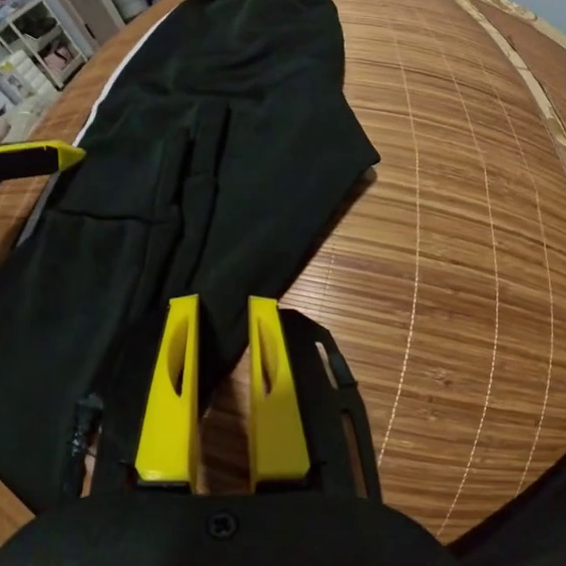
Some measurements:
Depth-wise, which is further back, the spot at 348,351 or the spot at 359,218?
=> The spot at 359,218.
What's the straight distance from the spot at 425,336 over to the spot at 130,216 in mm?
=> 215 mm.
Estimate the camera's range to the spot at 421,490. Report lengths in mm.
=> 134 mm.
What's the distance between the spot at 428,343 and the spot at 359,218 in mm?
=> 97 mm.
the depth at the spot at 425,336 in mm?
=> 166 mm.
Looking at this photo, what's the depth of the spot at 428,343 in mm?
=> 165 mm.
